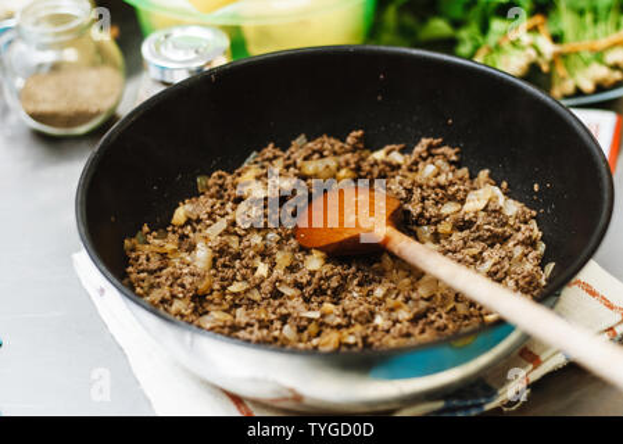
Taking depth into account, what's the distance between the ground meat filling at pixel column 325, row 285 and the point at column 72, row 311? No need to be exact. The estimated distance from the point at column 72, row 311 to the ground meat filling at pixel column 325, row 285 is 14 centimeters.
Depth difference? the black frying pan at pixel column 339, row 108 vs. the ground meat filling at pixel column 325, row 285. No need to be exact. The black frying pan at pixel column 339, row 108 is more remote from the camera than the ground meat filling at pixel column 325, row 285 by 8 centimeters.
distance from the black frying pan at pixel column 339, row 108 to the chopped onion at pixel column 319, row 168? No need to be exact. A string stretched from the black frying pan at pixel column 339, row 108 to the chopped onion at pixel column 319, row 168 would measure 4 centimeters.
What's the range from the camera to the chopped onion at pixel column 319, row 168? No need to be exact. The estimated depth of the chopped onion at pixel column 319, row 168 from the camera is 57 centimeters.
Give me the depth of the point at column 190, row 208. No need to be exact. From the viewpoint of this photo, the point at column 190, row 208 is 56 centimeters away.
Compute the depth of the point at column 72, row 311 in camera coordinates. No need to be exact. The distance between the camera and the point at column 72, row 311 comes out to 54 centimeters.
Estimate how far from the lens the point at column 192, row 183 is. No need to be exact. From the lens, the point at column 192, row 183 is about 57 centimeters away.
